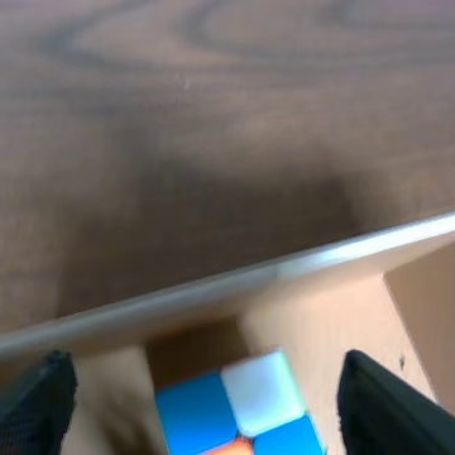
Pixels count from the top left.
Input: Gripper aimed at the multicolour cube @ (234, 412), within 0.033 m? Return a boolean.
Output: False
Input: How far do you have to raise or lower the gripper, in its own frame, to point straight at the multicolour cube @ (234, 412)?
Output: Down by 4.6 cm.
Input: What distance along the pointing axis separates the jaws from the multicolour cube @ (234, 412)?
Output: Around 2.8 cm.
